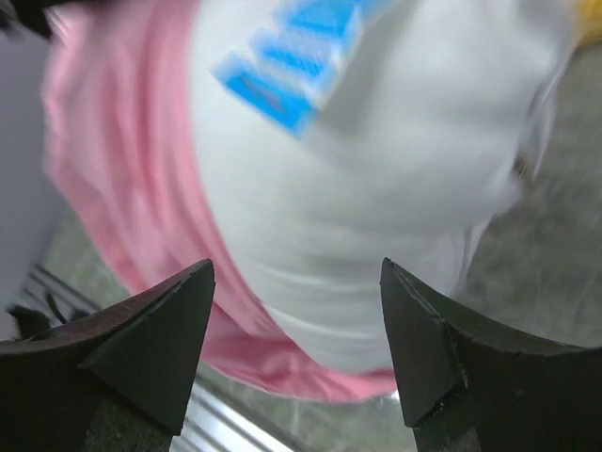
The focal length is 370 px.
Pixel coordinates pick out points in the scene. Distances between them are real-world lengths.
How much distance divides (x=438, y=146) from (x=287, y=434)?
35.3cm

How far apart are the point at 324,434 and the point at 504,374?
14.35 inches

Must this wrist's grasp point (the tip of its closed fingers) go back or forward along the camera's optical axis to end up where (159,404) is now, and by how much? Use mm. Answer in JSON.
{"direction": "back", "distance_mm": 53}

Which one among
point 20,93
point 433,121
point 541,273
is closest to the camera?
point 433,121

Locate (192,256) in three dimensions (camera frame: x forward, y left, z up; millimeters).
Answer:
(253, 80, -22)

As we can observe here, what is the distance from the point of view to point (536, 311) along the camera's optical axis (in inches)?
12.05

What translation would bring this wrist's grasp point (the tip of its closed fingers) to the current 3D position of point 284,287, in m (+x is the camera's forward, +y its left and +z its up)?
(0.057, 0.008, -0.017)

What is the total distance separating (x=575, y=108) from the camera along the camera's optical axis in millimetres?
330

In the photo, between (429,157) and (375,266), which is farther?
(375,266)

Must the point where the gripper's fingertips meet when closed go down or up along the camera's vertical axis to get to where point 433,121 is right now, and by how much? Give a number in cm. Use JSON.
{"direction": "up", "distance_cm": 5.9}

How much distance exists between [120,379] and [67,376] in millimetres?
18

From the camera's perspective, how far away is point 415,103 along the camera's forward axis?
143mm

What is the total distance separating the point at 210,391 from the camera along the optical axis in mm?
446

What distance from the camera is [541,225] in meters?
0.320

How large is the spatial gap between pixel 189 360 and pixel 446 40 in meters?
0.143

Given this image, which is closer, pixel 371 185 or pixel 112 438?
pixel 112 438

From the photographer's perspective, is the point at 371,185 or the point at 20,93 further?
the point at 20,93

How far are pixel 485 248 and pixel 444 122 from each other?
22.9cm

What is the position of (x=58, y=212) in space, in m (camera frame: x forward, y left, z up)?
(0.718, 0.491, 0.023)

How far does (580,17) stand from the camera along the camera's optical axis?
302 mm

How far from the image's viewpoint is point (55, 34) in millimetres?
259

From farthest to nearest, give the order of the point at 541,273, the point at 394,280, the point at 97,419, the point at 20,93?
1. the point at 20,93
2. the point at 541,273
3. the point at 394,280
4. the point at 97,419

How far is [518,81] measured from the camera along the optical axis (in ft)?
0.441

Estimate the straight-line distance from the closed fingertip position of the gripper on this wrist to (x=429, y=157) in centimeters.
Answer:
7.1

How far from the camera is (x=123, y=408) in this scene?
7.9cm

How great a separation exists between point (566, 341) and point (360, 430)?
196 millimetres

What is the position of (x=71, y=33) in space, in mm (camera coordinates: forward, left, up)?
(258, 167, 135)
